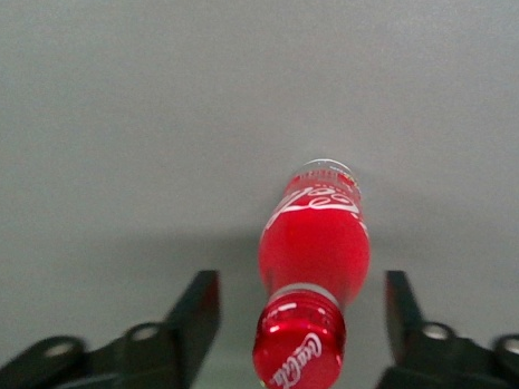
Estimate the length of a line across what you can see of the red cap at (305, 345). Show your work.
Physical span ≈ 2.3 cm
Endpoints: (256, 339), (343, 350)
Span in pixels = √((343 - 256)² + (350 - 339)²) = 88 px
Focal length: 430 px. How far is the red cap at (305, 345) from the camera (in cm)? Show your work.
Depth = focal length × physical span / span in pixels = 430 × 2.3 / 88 = 11.2 cm
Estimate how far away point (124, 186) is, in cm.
30.5
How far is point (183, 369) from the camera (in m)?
0.118
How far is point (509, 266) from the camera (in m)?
0.309
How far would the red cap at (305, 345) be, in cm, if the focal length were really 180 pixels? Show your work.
Depth = focal length × physical span / span in pixels = 180 × 2.3 / 88 = 4.7 cm
